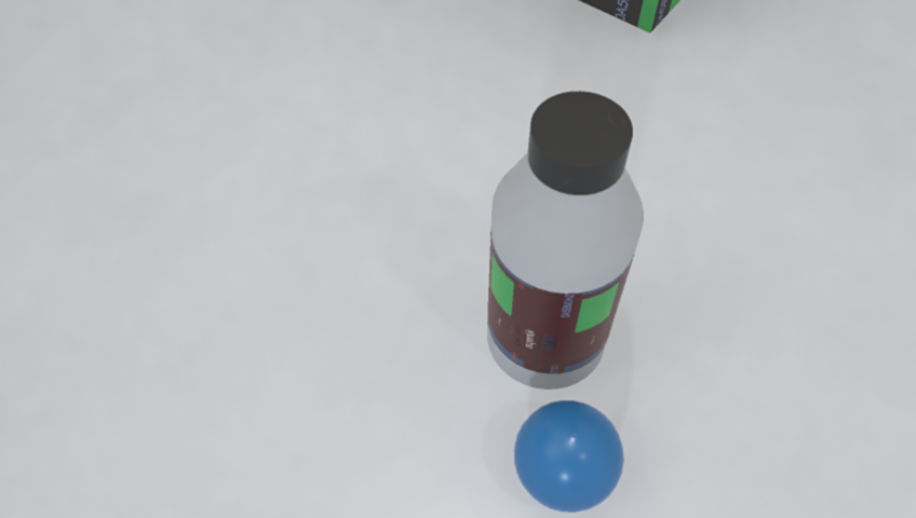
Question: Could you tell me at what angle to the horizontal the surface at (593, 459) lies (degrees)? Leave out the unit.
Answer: 30

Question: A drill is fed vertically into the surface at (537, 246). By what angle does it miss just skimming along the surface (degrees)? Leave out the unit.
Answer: 26

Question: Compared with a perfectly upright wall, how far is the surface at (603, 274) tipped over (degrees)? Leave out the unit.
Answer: 0

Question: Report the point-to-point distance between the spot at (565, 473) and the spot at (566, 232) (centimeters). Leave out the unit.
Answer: 8.5

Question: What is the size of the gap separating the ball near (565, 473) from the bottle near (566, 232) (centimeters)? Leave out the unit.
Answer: 1.5

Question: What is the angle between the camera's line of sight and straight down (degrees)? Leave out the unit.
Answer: 33

